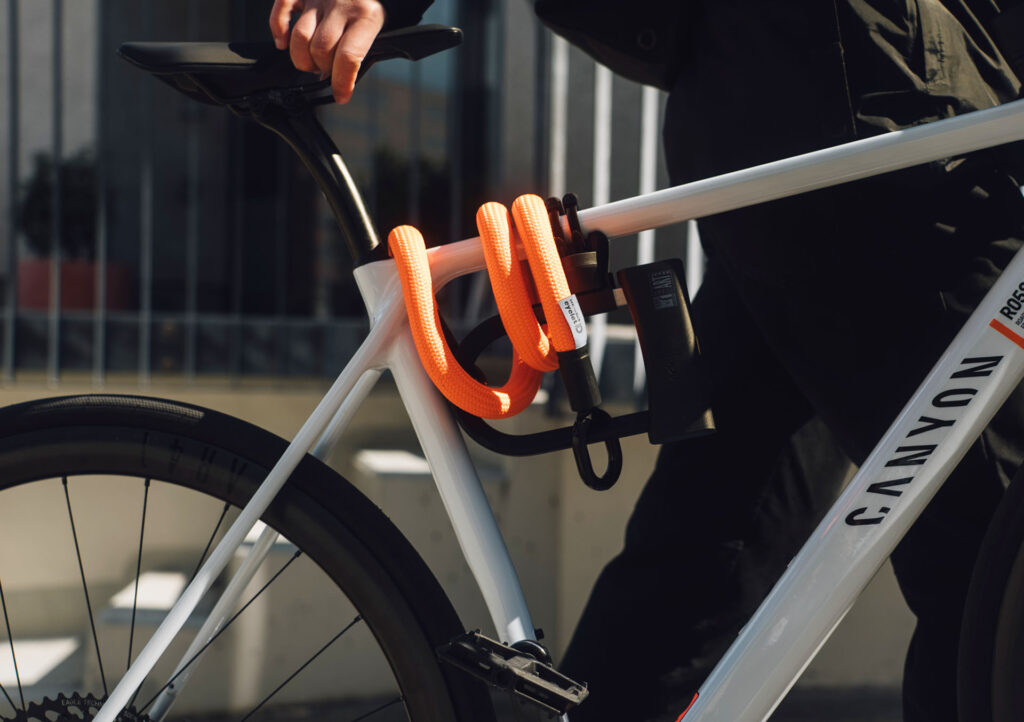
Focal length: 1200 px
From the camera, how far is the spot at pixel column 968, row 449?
86.7 centimetres

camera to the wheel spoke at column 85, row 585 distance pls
106.2 centimetres

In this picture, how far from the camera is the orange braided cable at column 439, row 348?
89.4 centimetres

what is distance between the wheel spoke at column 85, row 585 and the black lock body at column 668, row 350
55.9 centimetres

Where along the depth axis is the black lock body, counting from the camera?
90.5 centimetres

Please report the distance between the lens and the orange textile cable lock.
87.1 centimetres

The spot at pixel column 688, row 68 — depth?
98.6 centimetres

